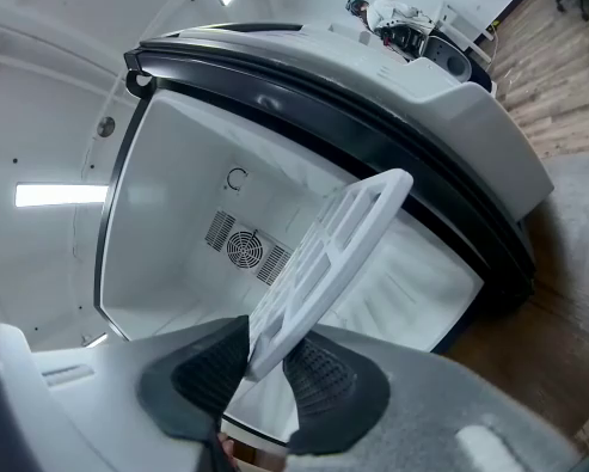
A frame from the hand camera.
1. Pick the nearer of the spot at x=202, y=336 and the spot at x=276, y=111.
spot at x=202, y=336
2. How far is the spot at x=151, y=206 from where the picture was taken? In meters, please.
0.213
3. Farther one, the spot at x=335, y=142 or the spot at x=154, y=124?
spot at x=154, y=124
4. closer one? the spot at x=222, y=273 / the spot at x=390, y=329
spot at x=390, y=329
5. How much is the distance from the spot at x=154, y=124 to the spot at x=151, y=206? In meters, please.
0.118
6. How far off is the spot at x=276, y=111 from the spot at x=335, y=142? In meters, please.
0.044
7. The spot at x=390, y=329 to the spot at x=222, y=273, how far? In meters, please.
0.334
